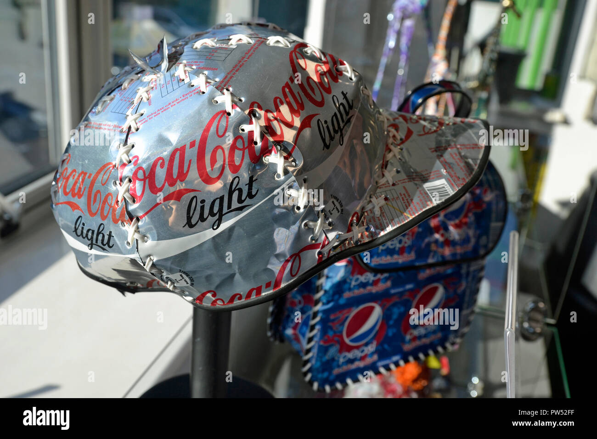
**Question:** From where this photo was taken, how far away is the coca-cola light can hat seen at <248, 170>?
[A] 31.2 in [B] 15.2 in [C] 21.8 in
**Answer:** B

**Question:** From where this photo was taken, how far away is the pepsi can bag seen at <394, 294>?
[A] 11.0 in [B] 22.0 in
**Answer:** B

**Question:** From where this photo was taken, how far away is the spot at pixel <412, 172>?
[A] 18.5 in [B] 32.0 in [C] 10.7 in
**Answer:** A

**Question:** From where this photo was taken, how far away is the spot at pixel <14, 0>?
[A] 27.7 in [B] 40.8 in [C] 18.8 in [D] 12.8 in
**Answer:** A

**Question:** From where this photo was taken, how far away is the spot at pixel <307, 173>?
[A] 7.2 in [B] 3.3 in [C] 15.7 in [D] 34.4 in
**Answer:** C

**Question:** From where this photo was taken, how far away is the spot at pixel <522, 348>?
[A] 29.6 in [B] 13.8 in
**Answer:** A

